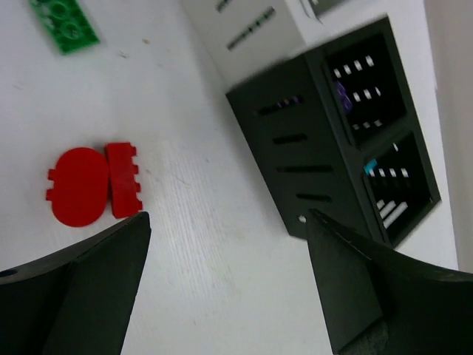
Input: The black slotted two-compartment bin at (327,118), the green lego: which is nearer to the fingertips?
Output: The black slotted two-compartment bin
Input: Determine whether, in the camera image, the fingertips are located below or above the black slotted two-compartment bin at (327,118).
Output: Below
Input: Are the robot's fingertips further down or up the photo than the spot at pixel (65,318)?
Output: Up
